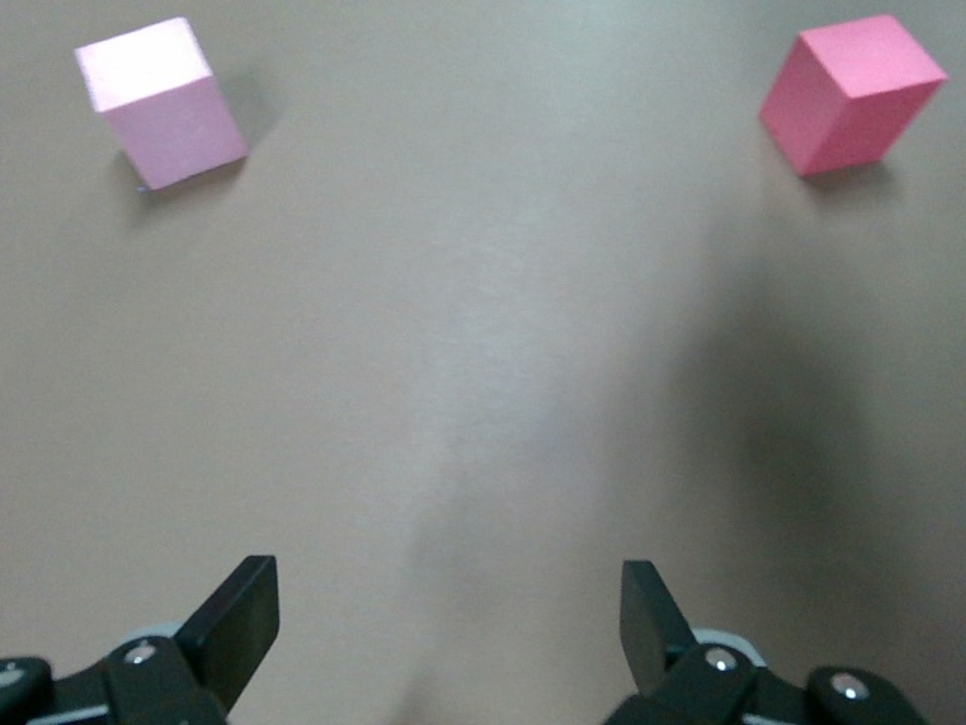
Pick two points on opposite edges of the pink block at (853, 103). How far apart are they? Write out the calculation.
Physical size ~ 8.6 cm
Edge pixels: (794, 44), (892, 142)
Apparent size = sqrt((892 - 794)**2 + (142 - 44)**2) = 139 px
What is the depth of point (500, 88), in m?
0.403
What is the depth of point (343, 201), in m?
0.359
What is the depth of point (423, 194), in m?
0.361
